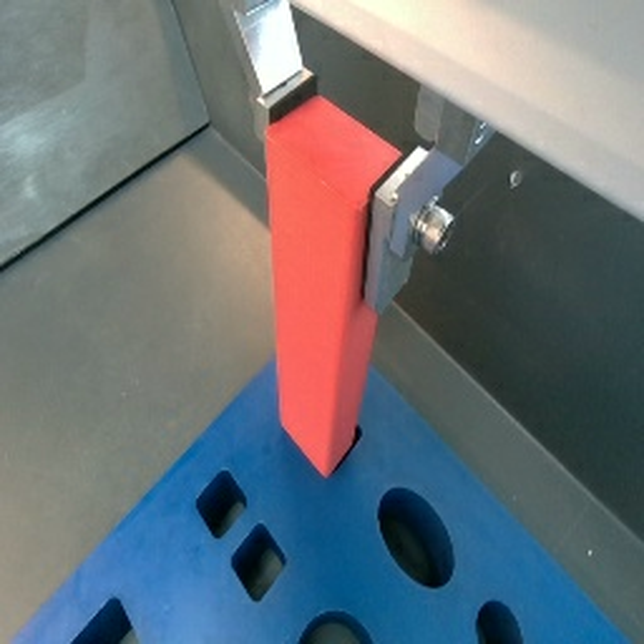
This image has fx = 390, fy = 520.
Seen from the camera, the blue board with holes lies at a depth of 21 centimeters.
